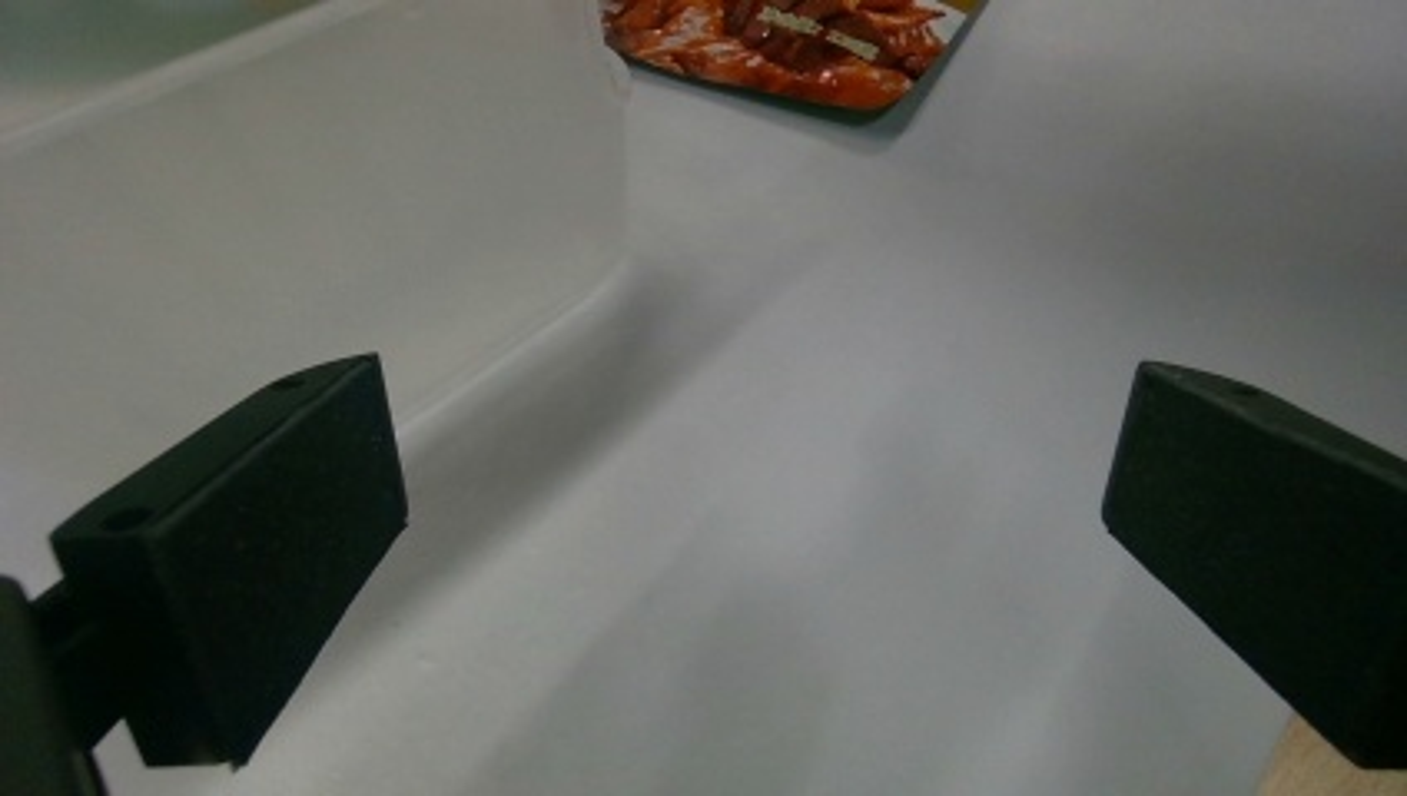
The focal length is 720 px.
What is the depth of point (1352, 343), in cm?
17.3
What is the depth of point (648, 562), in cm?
14.9
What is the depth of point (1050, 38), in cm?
25.6
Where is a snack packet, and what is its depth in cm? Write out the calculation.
Position in the image: (837, 54)
Endpoints: (625, 54), (944, 54)
Apparent size = 944 - 625 = 319 px
Real size: about 10.8 cm
Depth = focal length * real size / apparent size = 720 * 10.8 / 319 = 24.4 cm
